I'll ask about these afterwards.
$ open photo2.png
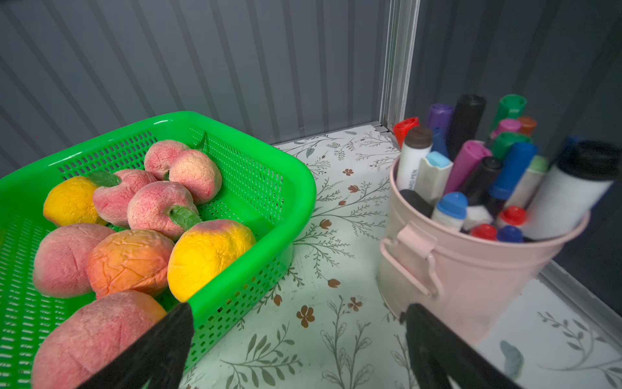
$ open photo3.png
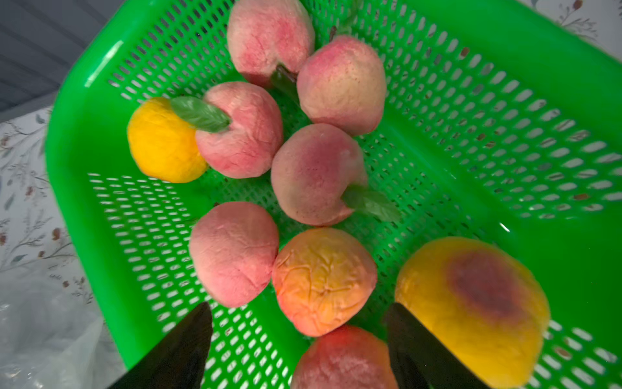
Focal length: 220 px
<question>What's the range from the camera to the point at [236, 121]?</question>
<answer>I'd say 15.7 centimeters.</answer>
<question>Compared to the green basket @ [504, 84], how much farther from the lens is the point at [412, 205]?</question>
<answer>Just about 6.5 centimeters.</answer>
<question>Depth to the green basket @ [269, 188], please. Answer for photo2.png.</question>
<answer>Close to 24.6 centimeters.</answer>
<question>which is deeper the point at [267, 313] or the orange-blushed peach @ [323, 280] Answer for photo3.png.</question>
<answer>The more distant is the point at [267, 313].</answer>
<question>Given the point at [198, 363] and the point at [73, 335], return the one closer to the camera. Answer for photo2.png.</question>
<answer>Should be the point at [73, 335].</answer>
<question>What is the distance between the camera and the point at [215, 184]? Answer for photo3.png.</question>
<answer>22.8 centimeters.</answer>
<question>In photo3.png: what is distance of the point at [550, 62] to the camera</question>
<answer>About 9.8 centimeters.</answer>
